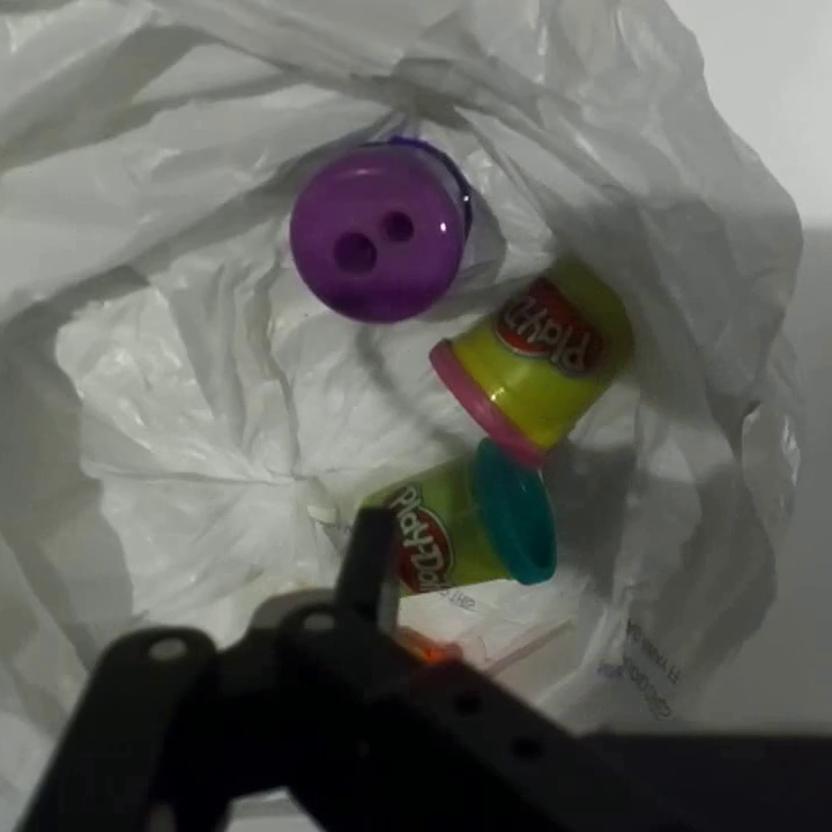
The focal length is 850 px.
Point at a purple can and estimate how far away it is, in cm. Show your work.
Pixel: (379, 238)
Opposite edges: (304, 284), (459, 185)
Apparent size = sqrt((459 - 304)^2 + (284 - 185)^2) = 184 px
Real size ≈ 4.8 cm
Distance = focal length * real size / apparent size = 850 * 4.8 / 184 = 22.2 cm
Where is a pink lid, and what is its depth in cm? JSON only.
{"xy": [488, 409], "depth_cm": 24.4}
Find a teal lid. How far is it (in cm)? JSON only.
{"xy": [519, 515], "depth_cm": 26.0}
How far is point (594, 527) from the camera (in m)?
0.300
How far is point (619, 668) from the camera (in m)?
0.272
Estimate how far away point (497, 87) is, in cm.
19.9
